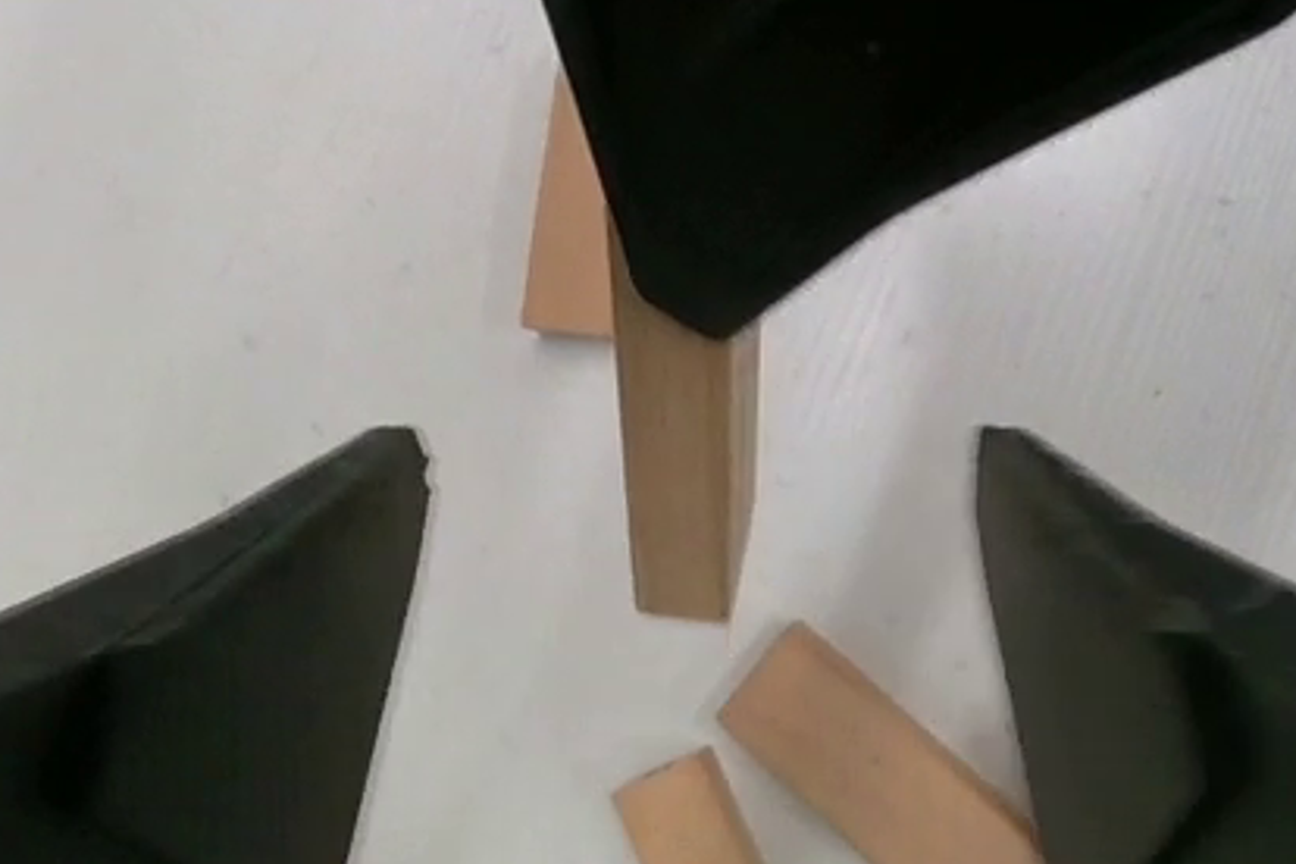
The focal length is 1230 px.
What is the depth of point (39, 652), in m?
0.08
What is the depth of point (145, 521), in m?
0.35
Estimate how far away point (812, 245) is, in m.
0.12
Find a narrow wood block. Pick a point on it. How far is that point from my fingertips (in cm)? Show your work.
Where the fingertips would meet: at (690, 454), depth: about 14.9 cm
Narrow wood block: at (934, 828), depth: about 28.1 cm
Ahead = object depth - fingertip depth = 28.1 - 14.9 = 13.2 cm
Right of the fingertips: about 5.1 cm
Down from the fingertips: about 10.0 cm
Distance = sqrt(ahead^2 + right^2 + down^2) = sqrt(13.2^2 + 5.1^2 + 10.0^2) = 17.3 cm
